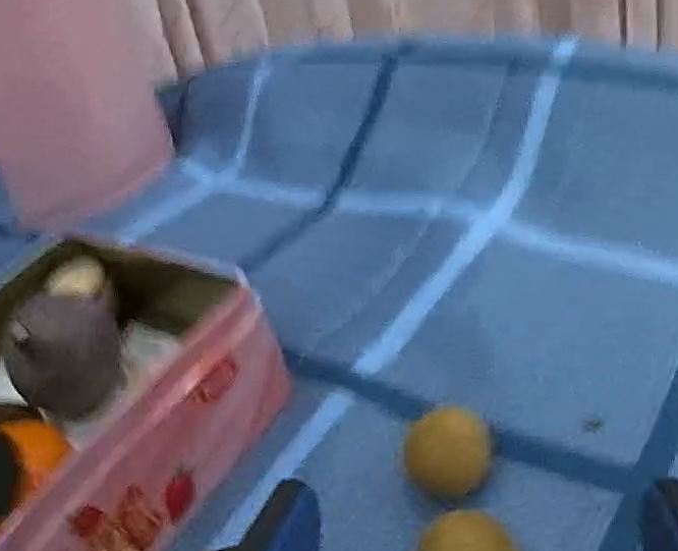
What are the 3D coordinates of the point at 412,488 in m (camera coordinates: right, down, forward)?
(0.020, 0.062, 0.175)

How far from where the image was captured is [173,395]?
0.583 feet

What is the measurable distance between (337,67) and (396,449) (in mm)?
273

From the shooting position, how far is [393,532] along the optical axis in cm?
16.5

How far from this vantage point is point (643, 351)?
195mm

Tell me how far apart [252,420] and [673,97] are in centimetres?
23.6

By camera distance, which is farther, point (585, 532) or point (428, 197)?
point (428, 197)

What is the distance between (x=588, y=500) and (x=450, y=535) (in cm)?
4.7

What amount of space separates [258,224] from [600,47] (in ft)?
0.685

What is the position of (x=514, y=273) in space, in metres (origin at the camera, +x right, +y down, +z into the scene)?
(0.071, -0.001, 0.245)

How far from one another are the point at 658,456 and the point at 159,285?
7.69 inches

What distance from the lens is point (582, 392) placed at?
7.38 inches

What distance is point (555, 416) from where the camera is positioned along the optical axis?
0.183 metres

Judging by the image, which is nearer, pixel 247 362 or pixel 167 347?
pixel 247 362

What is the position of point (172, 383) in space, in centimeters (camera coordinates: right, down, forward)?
(-5.0, 3.0, 17.8)

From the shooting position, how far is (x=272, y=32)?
1.057m

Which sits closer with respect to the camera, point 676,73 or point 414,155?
point 676,73

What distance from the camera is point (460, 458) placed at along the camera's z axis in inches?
6.36

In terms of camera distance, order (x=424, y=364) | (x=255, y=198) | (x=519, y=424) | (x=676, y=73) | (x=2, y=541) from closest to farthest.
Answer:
(x=2, y=541), (x=519, y=424), (x=424, y=364), (x=676, y=73), (x=255, y=198)

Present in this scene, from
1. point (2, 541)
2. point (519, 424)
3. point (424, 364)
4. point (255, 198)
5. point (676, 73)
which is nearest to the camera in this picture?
point (2, 541)

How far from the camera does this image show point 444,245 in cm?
26.9

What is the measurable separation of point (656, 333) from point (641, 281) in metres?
0.030

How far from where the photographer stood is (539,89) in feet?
0.987
